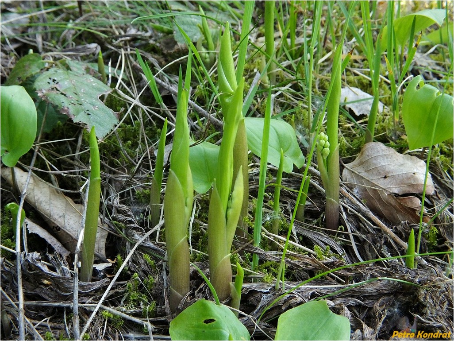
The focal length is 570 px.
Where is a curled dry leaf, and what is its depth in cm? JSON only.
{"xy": [388, 182], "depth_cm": 32.3}
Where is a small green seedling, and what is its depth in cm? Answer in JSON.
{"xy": [178, 203], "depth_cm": 24.4}
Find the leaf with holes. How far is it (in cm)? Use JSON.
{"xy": [77, 98], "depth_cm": 34.0}
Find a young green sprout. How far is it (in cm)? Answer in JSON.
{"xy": [224, 177], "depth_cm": 24.0}
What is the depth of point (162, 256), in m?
0.289
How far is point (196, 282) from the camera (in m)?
0.279
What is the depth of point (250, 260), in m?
0.293
